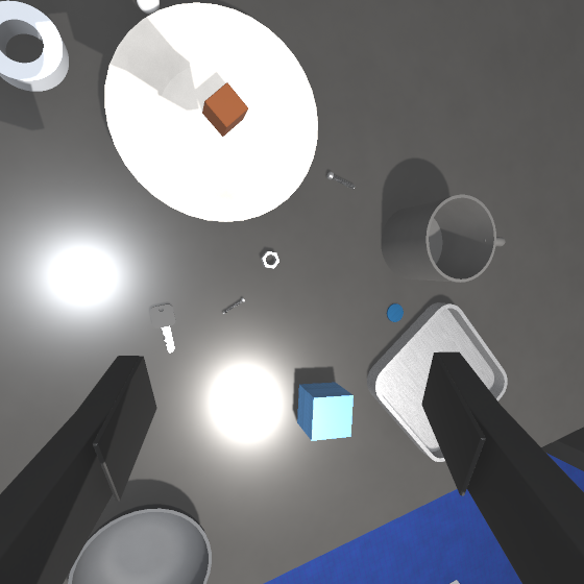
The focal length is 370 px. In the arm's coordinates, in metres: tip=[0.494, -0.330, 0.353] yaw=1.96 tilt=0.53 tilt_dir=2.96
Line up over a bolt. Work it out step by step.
Bolt: pixel (234, 306)
Spot straight below the gripper: (211, 303)
Gap right in the picture ~ 0.022 m
Gap up in the picture ~ -0.002 m
Picture right, in the arm's axes = (cos(yaw), sin(yaw)) = (cos(1.96), sin(1.96)) = (-0.379, 0.925)
Picture up, in the arm's axes = (-sin(yaw), cos(yaw)) = (-0.925, -0.379)
Move = gap right * picture right + gap up * picture up = 0.022 * (-0.379, 0.925) + (-0.002) * (-0.925, -0.379) = (-0.006, 0.021) m
Target = tip + move = (0.494, -0.330) + (-0.006, 0.021) = (0.488, -0.309) m
Length of the move = sqrt((-0.006)**2 + 0.021**2) = 0.022 m
Lined up to begin with (within 0.02 m)? 0.022 >= 0.02, so no
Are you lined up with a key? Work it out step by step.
Key: pixel (164, 322)
Spot straight below the gripper: (211, 303)
Gap right in the picture ~ -0.045 m
Gap up in the picture ~ -0.015 m
Picture right, in the arm's axes = (cos(yaw), sin(yaw)) = (cos(1.96), sin(1.96)) = (-0.379, 0.925)
Picture up, in the arm's axes = (-sin(yaw), cos(yaw)) = (-0.925, -0.379)
Move = gap right * picture right + gap up * picture up = -0.045 * (-0.379, 0.925) + (-0.015) * (-0.925, -0.379) = (0.031, -0.036) m
Target = tip + move = (0.494, -0.330) + (0.031, -0.036) = (0.525, -0.366) m
Length of the move = sqrt(0.031**2 + (-0.036)**2) = 0.048 m
Lined up (within 0.02 m)? 0.048 >= 0.02, so no
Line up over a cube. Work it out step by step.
Cube: pixel (224, 110)
Spot straight below the gripper: (211, 303)
Gap right in the picture ~ 0.012 m
Gap up in the picture ~ 0.176 m
Picture right, in the arm's axes = (cos(yaw), sin(yaw)) = (cos(1.96), sin(1.96)) = (-0.379, 0.925)
Picture up, in the arm's axes = (-sin(yaw), cos(yaw)) = (-0.925, -0.379)
Move = gap right * picture right + gap up * picture up = 0.012 * (-0.379, 0.925) + 0.176 * (-0.925, -0.379) = (-0.167, -0.056) m
Target = tip + move = (0.494, -0.330) + (-0.167, -0.056) = (0.327, -0.386) m
Length of the move = sqrt((-0.167)**2 + (-0.056)**2) = 0.176 m
Lined up to begin with (within 0.02 m)? 0.176 >= 0.02, so no
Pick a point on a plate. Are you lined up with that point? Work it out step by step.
Plate: pixel (176, 126)
Spot straight below the gripper: (211, 303)
Gap right in the picture ~ -0.029 m
Gap up in the picture ~ 0.166 m
Picture right, in the arm's axes = (cos(yaw), sin(yaw)) = (cos(1.96), sin(1.96)) = (-0.379, 0.925)
Picture up, in the arm's axes = (-sin(yaw), cos(yaw)) = (-0.925, -0.379)
Move = gap right * picture right + gap up * picture up = -0.029 * (-0.379, 0.925) + 0.166 * (-0.925, -0.379) = (-0.143, -0.090) m
Target = tip + move = (0.494, -0.330) + (-0.143, -0.090) = (0.351, -0.420) m
Length of the move = sqrt((-0.143)**2 + (-0.090)**2) = 0.169 m
Lined up (within 0.02 m)? 0.169 >= 0.02, so no
